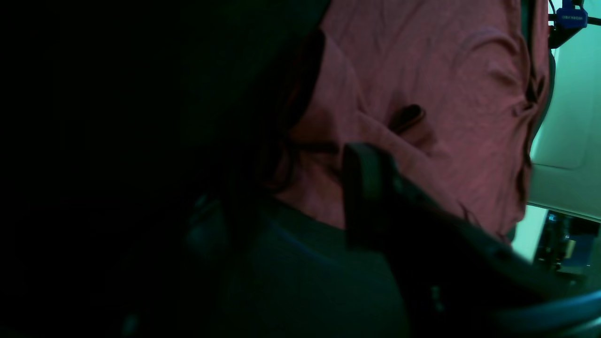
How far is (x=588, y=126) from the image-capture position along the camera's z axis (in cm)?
59.8

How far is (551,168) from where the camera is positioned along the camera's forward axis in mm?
623

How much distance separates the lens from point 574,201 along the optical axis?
0.596 m

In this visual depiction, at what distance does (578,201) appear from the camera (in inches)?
23.36
